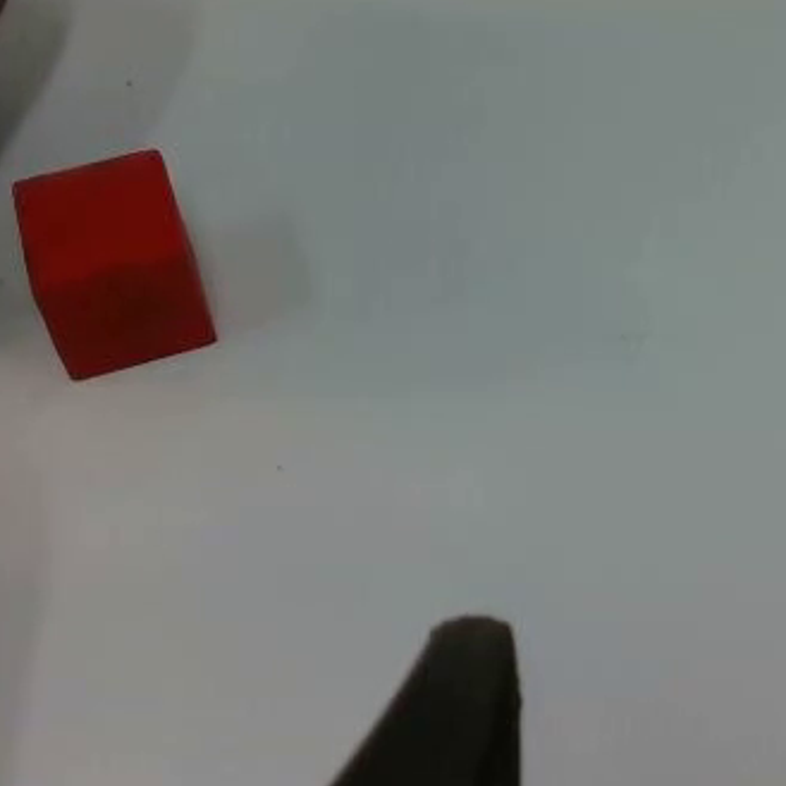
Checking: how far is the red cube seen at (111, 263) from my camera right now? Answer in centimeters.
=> The red cube seen at (111, 263) sits about 45.5 cm away.
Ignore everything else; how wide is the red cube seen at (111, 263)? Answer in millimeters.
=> My estimate is 50 mm.
